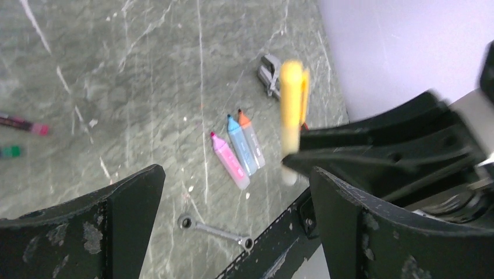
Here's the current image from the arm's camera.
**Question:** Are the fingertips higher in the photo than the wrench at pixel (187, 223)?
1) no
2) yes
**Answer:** 2)

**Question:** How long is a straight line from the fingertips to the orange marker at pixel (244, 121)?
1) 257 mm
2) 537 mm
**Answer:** 1)

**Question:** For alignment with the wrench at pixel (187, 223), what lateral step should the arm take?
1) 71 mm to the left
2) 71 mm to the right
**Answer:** 1)

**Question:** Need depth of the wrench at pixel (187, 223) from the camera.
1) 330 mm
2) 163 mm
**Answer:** 1)

